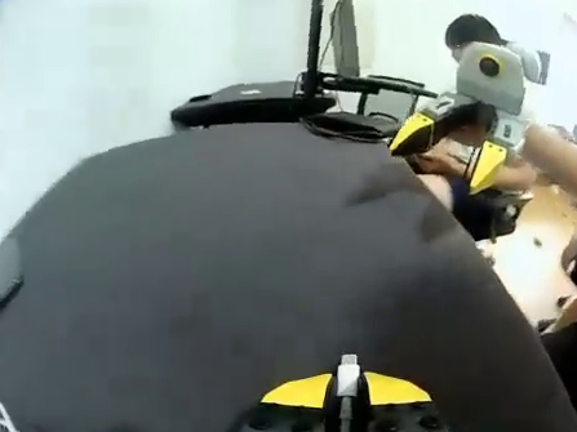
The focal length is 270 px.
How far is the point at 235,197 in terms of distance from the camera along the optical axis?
0.281 meters

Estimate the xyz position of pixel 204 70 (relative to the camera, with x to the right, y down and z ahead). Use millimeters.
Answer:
(-480, -785, 1278)

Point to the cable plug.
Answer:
(346, 375)

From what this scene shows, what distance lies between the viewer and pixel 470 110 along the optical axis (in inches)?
8.76

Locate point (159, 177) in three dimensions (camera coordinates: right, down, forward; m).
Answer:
(-0.185, -0.059, 0.358)

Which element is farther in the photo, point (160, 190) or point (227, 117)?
point (227, 117)

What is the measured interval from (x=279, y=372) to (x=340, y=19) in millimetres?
737

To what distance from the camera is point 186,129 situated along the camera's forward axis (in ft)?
3.662

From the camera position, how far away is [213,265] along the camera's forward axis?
7.63 inches

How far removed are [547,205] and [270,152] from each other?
9.846 ft

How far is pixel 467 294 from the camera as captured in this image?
0.492 ft

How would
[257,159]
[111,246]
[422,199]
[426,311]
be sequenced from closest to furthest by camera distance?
[426,311], [111,246], [422,199], [257,159]

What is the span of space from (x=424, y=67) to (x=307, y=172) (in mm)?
2300

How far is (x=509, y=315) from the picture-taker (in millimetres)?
128

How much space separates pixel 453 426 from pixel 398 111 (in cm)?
186.9

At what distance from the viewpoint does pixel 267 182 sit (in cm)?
30.8

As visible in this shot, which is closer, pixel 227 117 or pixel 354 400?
pixel 354 400

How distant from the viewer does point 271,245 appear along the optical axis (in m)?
0.209
